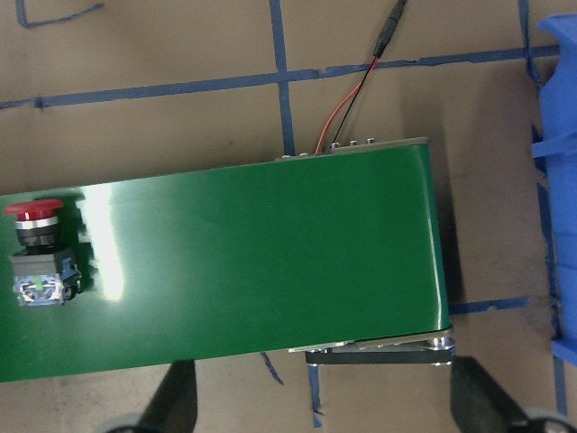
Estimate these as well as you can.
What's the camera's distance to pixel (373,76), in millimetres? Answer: Approximately 401 millimetres
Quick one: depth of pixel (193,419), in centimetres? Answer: Approximately 14.2 centimetres
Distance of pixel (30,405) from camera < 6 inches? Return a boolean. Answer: False
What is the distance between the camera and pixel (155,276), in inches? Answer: Approximately 13.3 inches
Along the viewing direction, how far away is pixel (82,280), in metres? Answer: Approximately 0.339 metres
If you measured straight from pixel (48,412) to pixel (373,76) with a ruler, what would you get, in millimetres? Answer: Approximately 456 millimetres
